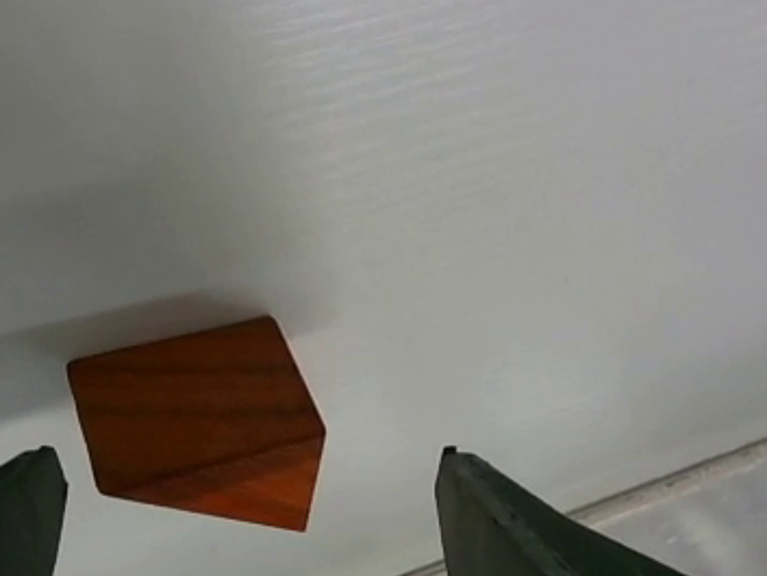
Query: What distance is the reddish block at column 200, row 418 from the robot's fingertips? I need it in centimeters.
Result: approx 1.2 centimeters
